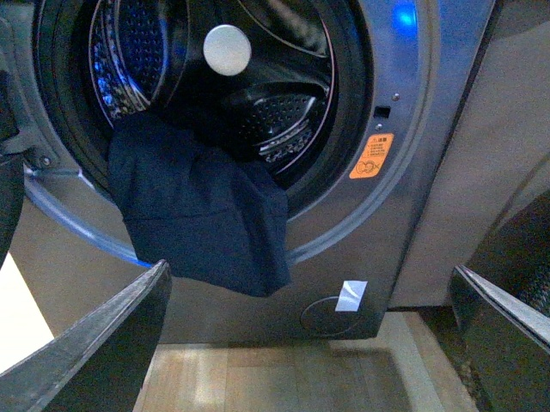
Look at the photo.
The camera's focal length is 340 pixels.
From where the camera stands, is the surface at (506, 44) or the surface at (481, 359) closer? surface at (481, 359)
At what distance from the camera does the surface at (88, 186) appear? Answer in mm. 434
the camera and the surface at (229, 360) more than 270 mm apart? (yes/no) yes
